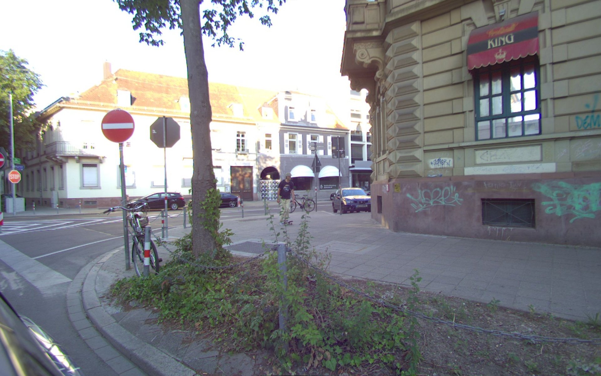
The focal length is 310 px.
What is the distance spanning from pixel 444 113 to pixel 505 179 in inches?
73.2

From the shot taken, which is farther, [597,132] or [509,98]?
[509,98]

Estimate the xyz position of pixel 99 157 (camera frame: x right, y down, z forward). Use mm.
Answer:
(-16541, -2376, 26249)

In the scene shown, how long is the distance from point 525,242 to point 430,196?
192 centimetres

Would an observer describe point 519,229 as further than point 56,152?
No

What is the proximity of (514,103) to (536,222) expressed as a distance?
7.63 ft

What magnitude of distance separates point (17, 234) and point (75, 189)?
54.6 feet

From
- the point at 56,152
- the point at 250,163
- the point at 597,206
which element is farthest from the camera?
the point at 250,163

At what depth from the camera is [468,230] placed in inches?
260

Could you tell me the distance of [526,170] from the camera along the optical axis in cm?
606

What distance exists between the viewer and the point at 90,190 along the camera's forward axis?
26.6m

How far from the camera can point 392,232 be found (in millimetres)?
7614

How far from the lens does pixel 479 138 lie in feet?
21.9

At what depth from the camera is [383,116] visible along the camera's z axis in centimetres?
945

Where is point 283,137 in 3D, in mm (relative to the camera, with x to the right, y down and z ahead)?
(-1434, -5428, 35355)

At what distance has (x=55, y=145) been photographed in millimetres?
27575

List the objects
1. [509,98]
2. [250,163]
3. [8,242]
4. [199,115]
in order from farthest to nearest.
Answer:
[250,163], [8,242], [509,98], [199,115]

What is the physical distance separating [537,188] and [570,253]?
1.31 metres

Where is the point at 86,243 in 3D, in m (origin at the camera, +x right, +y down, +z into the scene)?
(-6.12, 1.61, 9.12)

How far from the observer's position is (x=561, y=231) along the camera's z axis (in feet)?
18.5

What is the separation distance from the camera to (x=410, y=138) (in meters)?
7.37

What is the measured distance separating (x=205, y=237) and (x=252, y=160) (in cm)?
2511
